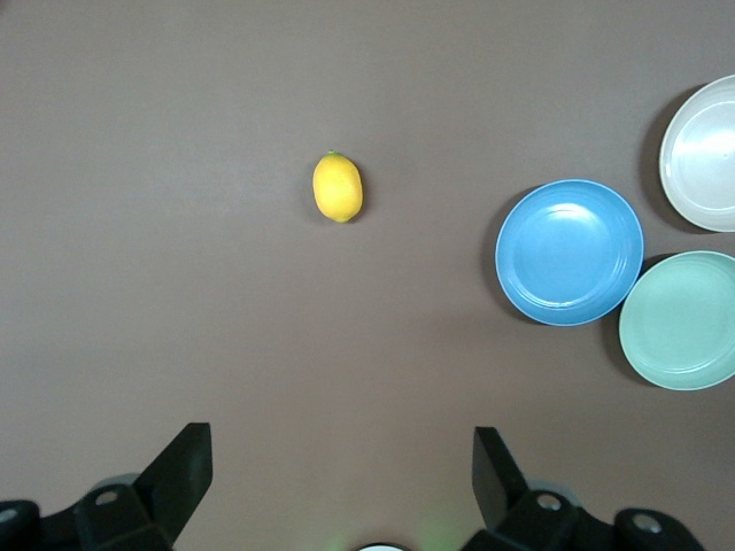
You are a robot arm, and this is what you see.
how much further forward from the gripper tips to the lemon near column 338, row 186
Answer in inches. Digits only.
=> 15.7
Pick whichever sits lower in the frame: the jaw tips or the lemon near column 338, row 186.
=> the jaw tips
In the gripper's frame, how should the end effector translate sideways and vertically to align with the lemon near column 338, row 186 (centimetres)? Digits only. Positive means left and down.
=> [3.1, -14.4]
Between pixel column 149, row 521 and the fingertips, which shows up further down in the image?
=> pixel column 149, row 521
